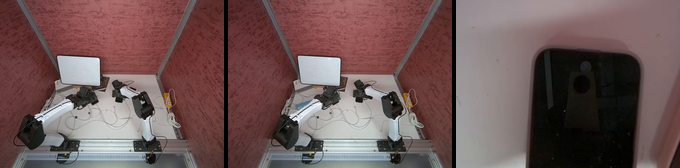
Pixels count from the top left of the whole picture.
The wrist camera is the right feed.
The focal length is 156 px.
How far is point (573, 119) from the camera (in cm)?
10.9
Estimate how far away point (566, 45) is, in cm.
11.4
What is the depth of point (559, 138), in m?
0.11
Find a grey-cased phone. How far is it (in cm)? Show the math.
Pixel: (584, 127)
Edge pixels: (530, 141), (634, 148)
Size in pixels = sqrt((634 - 530)**2 + (148 - 141)**2) = 104 px
Physical size ~ 7.4 cm
Distance = focal length * physical size / size in pixels = 156 * 7.4 / 104 = 11.1 cm
